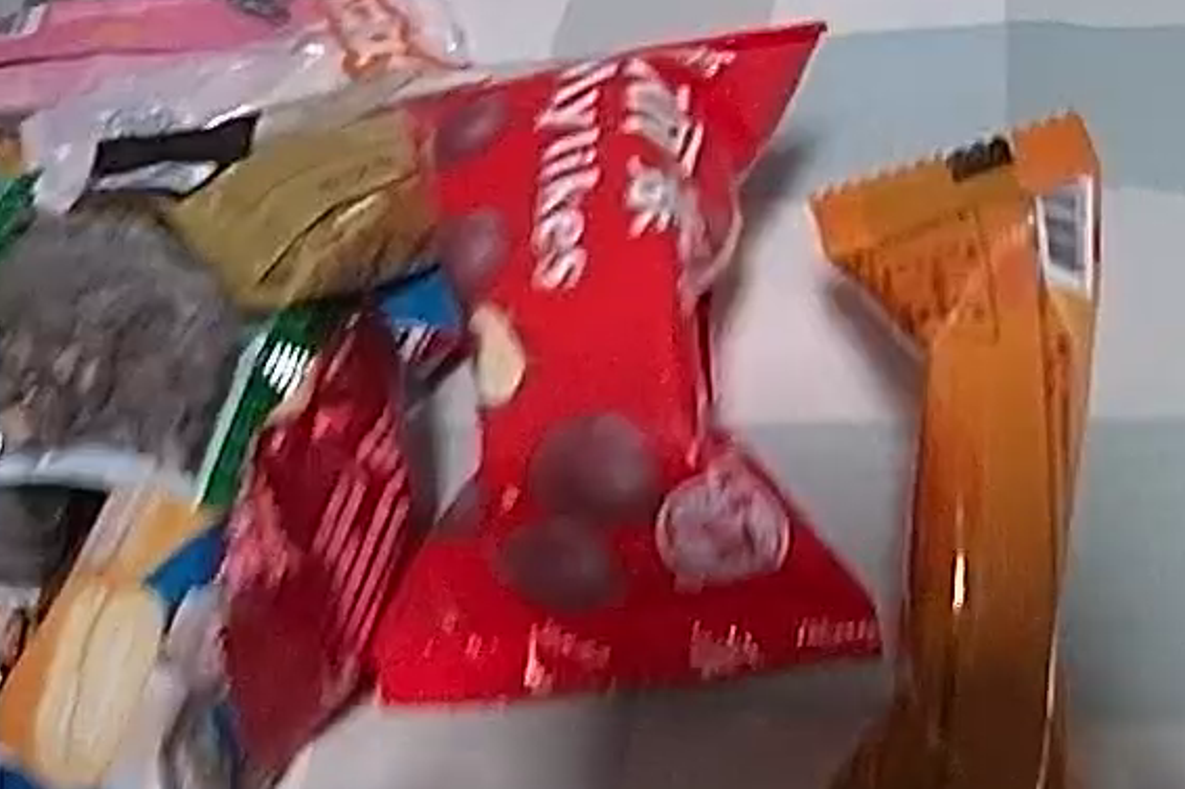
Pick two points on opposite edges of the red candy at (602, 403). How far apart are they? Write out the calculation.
Actual size ≈ 9.5 cm
Edge pixels: (569, 66), (631, 684)
Size in the image = √((631 - 569)² + (684 - 66)²) = 621 px
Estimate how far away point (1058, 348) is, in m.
0.161
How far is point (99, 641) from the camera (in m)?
0.166
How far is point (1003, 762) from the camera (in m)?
0.151
